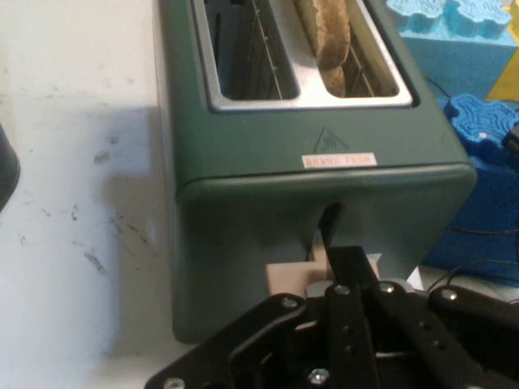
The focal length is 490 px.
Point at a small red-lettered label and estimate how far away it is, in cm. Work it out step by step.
Position in the image: (338, 160)
Edge pixels: (302, 162), (375, 159)
Apparent size = √((375 - 302)² + (162 - 159)²) = 73 px
Actual size ≈ 2.8 cm
Depth = focal length × actual size / apparent size = 490 × 2.8 / 73 = 18.8 cm
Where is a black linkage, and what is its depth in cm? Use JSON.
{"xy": [349, 324], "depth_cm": 11.7}
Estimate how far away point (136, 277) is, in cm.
30.7
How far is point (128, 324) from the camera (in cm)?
28.8
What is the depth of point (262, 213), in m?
0.179
